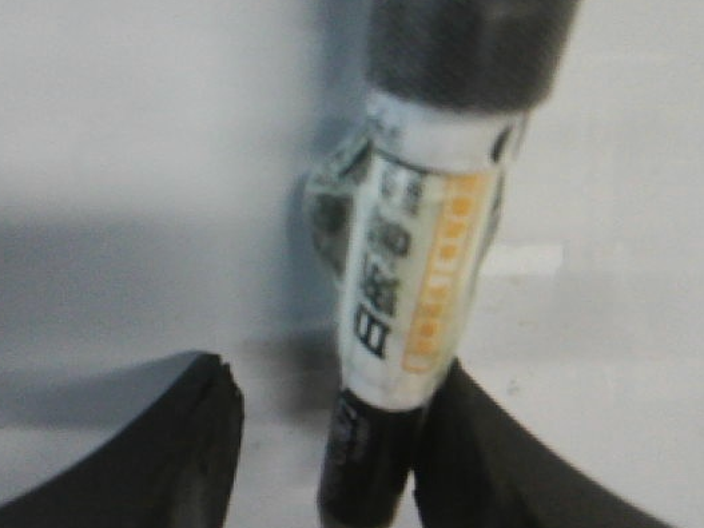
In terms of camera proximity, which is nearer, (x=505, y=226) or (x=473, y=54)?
(x=473, y=54)

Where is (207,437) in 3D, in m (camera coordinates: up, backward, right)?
(-0.024, -0.092, -0.020)

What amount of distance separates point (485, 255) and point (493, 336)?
0.066 feet

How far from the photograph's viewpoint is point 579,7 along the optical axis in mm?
75

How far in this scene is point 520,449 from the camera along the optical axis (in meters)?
0.085

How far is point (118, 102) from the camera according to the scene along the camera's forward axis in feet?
0.262

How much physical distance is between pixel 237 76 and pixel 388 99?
26 millimetres

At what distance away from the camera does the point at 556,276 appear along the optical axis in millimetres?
107

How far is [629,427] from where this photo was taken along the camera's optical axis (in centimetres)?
13.8

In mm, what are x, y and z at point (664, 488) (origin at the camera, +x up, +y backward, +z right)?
(-51, -156, 71)

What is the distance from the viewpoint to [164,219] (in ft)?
0.302

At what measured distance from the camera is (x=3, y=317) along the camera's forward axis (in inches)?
4.00

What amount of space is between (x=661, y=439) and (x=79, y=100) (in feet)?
0.426

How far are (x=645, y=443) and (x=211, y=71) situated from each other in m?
0.118

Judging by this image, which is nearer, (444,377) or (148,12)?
(148,12)

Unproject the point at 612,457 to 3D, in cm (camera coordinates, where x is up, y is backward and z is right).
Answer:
(-4.1, -14.5, 5.6)

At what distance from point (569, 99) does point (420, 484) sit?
0.061 m

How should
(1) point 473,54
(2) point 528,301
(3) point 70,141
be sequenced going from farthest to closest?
(2) point 528,301 > (3) point 70,141 > (1) point 473,54

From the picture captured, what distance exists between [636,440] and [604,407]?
0.054ft

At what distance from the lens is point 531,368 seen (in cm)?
12.1

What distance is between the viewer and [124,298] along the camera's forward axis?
0.101 m

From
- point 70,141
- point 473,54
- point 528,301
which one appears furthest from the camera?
point 528,301

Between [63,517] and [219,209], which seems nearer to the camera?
[63,517]
